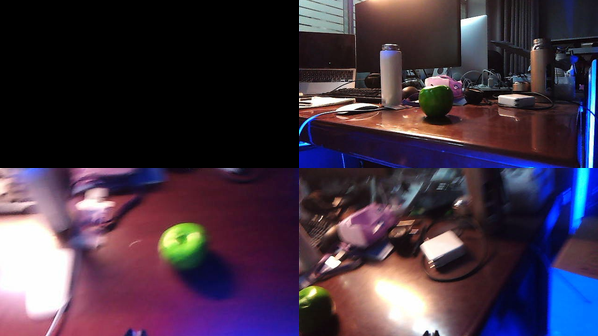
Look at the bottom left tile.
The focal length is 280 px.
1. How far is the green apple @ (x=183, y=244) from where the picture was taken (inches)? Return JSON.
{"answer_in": 18.6}
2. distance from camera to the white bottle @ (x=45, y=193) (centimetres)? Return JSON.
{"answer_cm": 46.8}
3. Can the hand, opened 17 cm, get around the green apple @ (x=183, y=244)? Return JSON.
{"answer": true}
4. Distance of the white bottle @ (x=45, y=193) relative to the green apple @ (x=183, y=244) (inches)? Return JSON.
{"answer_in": 9.6}
